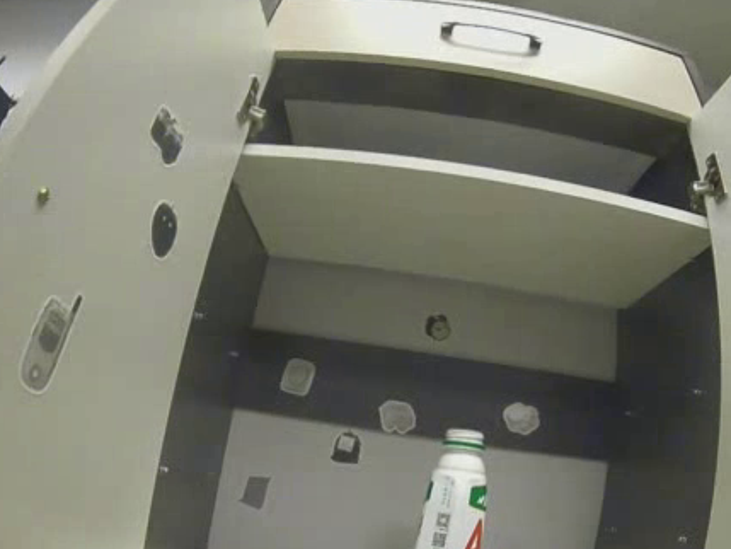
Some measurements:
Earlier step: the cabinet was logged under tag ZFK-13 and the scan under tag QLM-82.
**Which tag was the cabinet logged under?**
ZFK-13

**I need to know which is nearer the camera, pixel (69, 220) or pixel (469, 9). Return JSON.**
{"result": "pixel (69, 220)"}

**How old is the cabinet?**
I can't tell the cabinet's age from the photo.

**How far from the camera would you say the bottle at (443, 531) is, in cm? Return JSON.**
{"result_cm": 40.5}

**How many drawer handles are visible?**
There is one drawer handle visible.

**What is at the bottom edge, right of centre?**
It is a white bottle with green and red markings.

